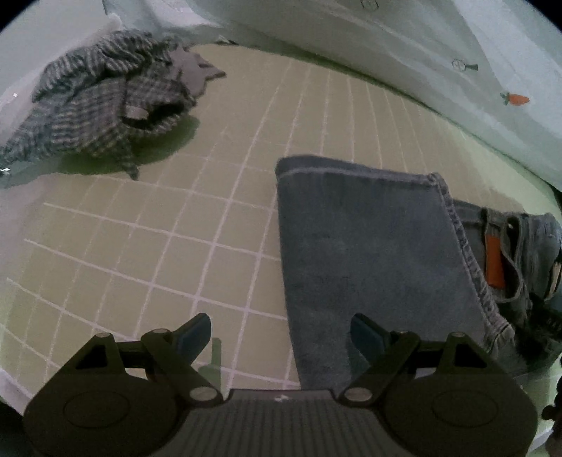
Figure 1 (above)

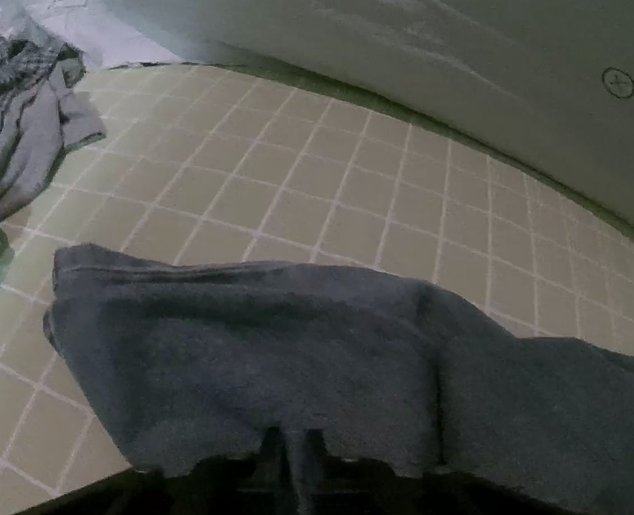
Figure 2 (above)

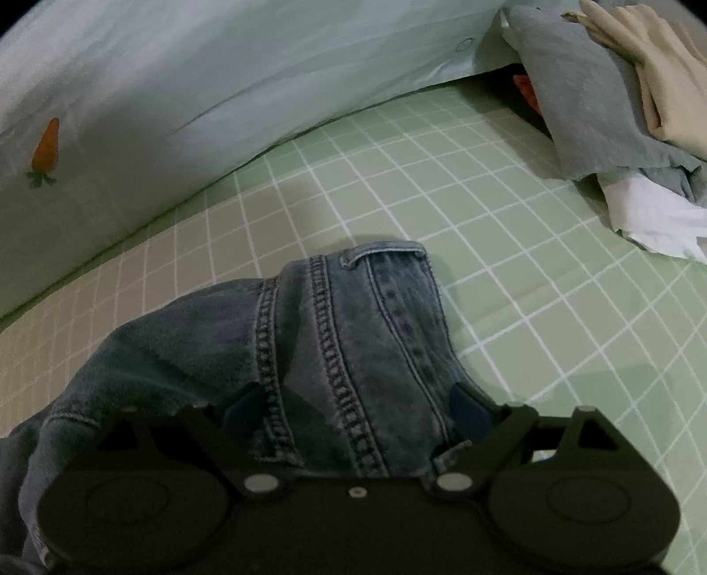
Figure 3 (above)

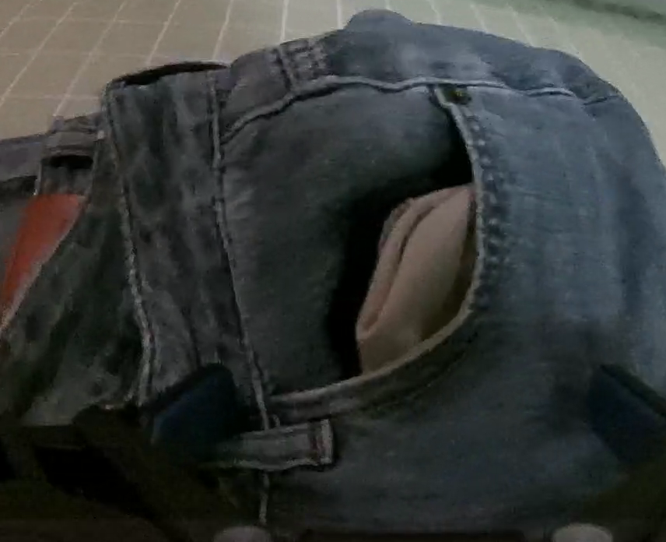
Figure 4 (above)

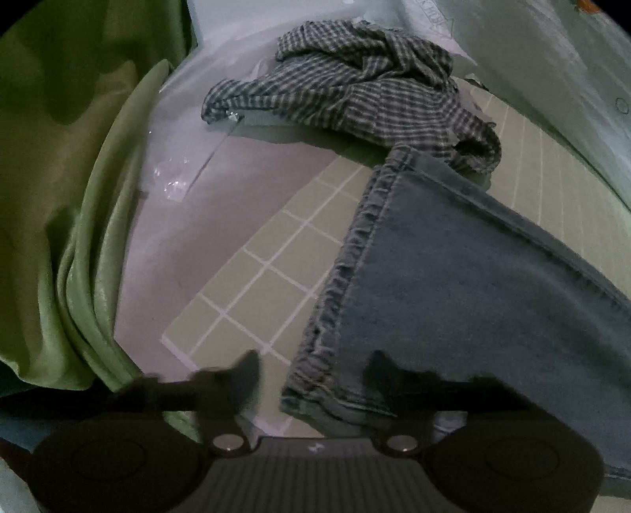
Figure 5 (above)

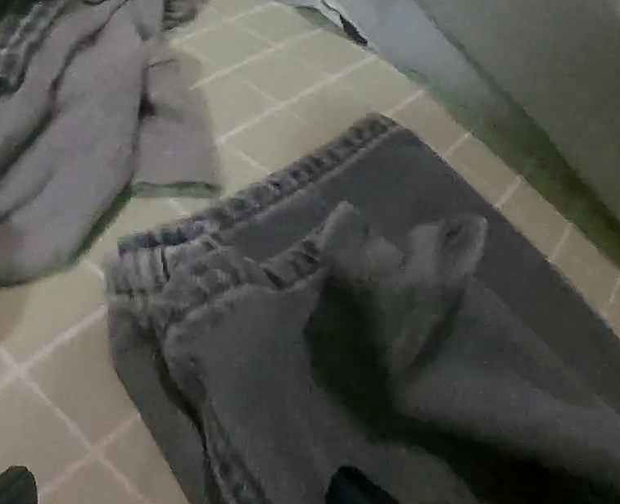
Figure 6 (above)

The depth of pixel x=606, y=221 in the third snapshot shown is 23 centimetres.
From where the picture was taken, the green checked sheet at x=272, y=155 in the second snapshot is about 30 centimetres away.
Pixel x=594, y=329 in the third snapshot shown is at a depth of 18 centimetres.
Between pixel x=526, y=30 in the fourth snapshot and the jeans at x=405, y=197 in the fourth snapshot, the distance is 33 centimetres.
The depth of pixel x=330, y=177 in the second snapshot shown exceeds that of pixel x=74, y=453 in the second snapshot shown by 14 centimetres.
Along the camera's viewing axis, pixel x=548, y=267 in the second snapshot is 27 centimetres out.
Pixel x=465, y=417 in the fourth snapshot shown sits 14 centimetres from the camera.
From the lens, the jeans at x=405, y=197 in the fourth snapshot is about 16 centimetres away.
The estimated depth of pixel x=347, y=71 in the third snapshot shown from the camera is 26 centimetres.
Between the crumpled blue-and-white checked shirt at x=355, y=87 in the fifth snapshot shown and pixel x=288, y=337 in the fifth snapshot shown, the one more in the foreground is pixel x=288, y=337 in the fifth snapshot shown.
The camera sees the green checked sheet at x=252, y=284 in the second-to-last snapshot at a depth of 19 centimetres.
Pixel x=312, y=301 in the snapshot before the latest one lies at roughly 18 centimetres from the camera.
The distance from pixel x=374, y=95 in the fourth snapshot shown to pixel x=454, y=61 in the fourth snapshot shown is 3 centimetres.
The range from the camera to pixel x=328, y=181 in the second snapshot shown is 29 centimetres.
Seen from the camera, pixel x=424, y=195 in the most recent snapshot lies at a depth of 27 centimetres.
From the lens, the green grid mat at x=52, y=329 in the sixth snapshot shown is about 18 centimetres away.
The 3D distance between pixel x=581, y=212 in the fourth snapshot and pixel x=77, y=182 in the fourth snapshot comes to 18 centimetres.
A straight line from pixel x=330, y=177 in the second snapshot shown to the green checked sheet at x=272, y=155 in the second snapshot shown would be 5 centimetres long.
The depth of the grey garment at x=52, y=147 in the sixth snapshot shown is 21 centimetres.
